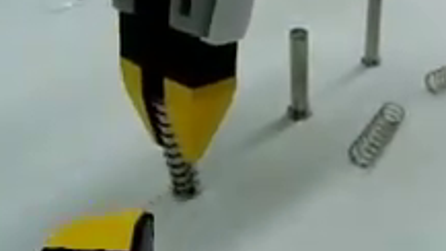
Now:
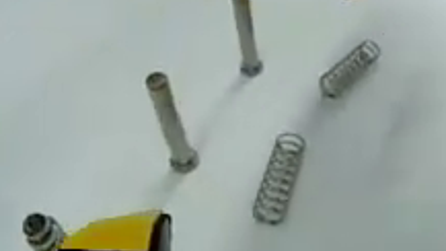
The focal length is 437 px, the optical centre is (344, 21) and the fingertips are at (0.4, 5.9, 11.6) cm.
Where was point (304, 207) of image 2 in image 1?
[392, 162]
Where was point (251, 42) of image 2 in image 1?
[375, 38]
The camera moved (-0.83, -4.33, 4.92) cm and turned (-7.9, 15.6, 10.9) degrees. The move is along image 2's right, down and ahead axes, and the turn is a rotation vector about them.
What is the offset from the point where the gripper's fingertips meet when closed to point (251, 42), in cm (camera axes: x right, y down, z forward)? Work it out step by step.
In image 1: (375, 38)
Lens distortion: small
Without the rotation = (375, 38) rotated by (7.9, -15.6, -10.9) degrees = (252, -17)
Disparity in y = -17 - 42 = -59 px
Pixels from centre = -17 - 21 = -38 px
Depth = (focal length · move down - pixels from centre · move ahead) / disparity = (437 · (-4.33) - (-38) · 4.92) / (-59) = (-1892.21 - (-186.96)) / (-59) = -1705.25 / (-59) = 28.9 cm
Right of the camera = (x - centre x) · depth / focal length = (251 - 344) · 28.9 / 437 = -6.2 cm
Down from the camera = (y - centre y) · depth / focal length = (42 - 21) · 28.9 / 437 = 1.4 cm
Offset = (right, down, depth) - fingertips = (-6.2, 1.4, 28.9) - (0.4, 5.9, 11.6) = (-6.6, -4.5, 17.3) cm
Between the fingers? no
